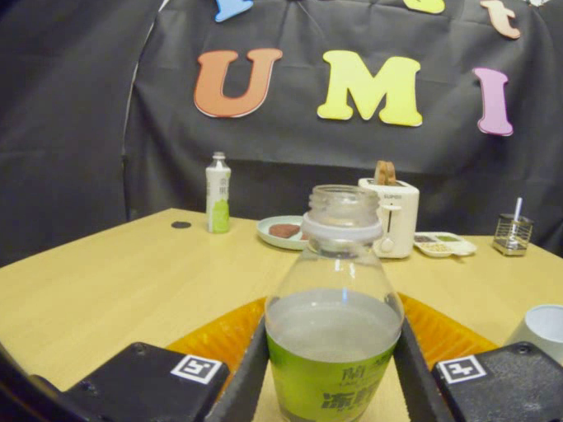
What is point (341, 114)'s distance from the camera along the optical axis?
0.755 metres

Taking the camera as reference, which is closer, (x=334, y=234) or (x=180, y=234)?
(x=334, y=234)

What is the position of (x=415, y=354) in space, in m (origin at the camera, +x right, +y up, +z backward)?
(0.048, -0.068, -0.081)

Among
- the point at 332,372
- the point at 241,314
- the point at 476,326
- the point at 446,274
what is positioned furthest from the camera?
the point at 446,274

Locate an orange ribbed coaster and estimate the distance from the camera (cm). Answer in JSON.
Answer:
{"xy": [452, 335], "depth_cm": 8.7}

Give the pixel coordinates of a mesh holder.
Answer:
[512,232]

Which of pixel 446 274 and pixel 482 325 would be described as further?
pixel 446 274

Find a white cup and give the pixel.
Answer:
(555, 333)

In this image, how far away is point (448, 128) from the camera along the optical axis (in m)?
0.686

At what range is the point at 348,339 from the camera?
0.301ft

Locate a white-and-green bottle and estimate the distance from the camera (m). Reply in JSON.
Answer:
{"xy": [218, 195], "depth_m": 0.611}

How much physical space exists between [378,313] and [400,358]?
0.110 feet

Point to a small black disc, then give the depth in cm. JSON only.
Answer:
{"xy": [180, 223], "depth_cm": 69.3}

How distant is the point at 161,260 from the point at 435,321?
17.11 inches

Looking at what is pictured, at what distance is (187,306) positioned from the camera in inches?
11.55

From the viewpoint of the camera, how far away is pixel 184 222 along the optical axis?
0.703m

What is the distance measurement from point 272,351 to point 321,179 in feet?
2.355

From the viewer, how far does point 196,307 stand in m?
0.291

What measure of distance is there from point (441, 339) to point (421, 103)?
0.854 m

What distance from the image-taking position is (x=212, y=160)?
0.831 m

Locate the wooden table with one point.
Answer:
(114, 293)

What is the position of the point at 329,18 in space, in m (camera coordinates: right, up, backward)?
(0.126, 0.790, -0.700)

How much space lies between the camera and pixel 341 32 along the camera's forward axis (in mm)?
704
